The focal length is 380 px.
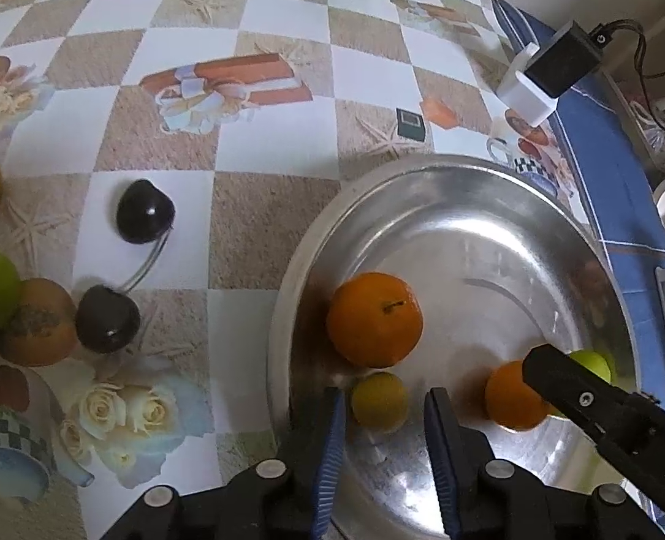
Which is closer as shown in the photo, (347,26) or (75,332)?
(75,332)

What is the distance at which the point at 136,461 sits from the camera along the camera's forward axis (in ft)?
0.416

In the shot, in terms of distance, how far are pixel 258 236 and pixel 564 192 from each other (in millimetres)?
253

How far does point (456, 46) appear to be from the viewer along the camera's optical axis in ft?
0.979

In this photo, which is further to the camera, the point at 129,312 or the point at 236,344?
the point at 236,344

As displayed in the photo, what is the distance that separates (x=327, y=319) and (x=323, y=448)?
7.4 centimetres

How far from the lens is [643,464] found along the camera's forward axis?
5.5 centimetres

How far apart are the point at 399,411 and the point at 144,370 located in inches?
4.38

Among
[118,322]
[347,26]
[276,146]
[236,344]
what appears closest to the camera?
[118,322]

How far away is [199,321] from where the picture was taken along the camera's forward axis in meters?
0.156

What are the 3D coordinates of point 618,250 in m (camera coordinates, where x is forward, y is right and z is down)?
(0.275, 0.262, -0.024)

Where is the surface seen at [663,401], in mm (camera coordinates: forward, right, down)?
(236, 309, 121)

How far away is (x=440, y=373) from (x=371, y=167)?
121 millimetres

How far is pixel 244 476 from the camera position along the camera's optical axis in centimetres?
7.4

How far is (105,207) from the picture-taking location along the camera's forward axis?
0.521 ft

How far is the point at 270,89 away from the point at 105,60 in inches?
4.62

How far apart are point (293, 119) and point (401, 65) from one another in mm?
114

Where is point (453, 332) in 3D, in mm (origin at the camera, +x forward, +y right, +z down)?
(190, 64, 33)

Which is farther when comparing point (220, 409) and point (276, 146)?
point (276, 146)

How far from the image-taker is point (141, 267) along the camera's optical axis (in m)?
0.156

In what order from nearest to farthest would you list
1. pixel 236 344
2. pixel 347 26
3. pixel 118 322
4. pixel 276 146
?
1. pixel 118 322
2. pixel 236 344
3. pixel 276 146
4. pixel 347 26

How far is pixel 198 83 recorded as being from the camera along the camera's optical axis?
19.7cm

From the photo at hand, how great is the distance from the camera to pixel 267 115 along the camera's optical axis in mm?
203
